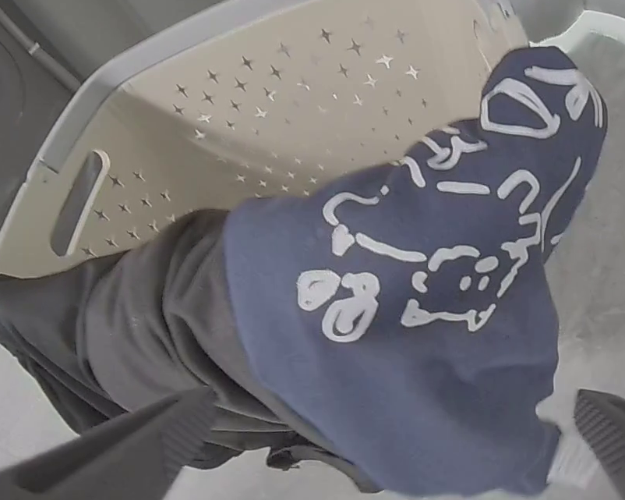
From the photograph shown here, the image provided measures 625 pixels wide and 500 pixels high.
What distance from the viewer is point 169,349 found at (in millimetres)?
187

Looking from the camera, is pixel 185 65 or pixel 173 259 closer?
pixel 173 259

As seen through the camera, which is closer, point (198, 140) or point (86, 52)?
point (198, 140)

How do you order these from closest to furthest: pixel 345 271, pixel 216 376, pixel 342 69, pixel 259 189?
pixel 345 271, pixel 216 376, pixel 342 69, pixel 259 189

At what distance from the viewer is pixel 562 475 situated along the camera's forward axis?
33.2cm

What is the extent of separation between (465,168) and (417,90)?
0.274 meters

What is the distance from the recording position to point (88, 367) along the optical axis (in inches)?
9.12

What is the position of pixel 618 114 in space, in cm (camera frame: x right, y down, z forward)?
(44.8, -19.2, 46.6)

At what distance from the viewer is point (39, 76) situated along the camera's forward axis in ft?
1.925

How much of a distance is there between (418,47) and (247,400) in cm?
29.7

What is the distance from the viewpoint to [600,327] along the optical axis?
0.372m

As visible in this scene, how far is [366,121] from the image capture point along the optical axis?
39.9 cm

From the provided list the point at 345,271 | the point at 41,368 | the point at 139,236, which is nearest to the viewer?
the point at 345,271

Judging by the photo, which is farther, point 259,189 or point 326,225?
point 259,189

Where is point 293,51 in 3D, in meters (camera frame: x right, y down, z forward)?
(-0.022, -0.177, 0.339)

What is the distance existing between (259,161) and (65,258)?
0.759 ft

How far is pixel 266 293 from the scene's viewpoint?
14.3 cm

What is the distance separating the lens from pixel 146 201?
0.427 metres

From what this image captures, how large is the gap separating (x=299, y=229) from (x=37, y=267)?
0.288 meters

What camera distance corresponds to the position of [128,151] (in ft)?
1.340

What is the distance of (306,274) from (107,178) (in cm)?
33.6

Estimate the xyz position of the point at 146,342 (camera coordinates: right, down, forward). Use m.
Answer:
(-0.079, 0.044, 0.190)

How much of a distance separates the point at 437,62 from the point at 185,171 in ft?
0.996
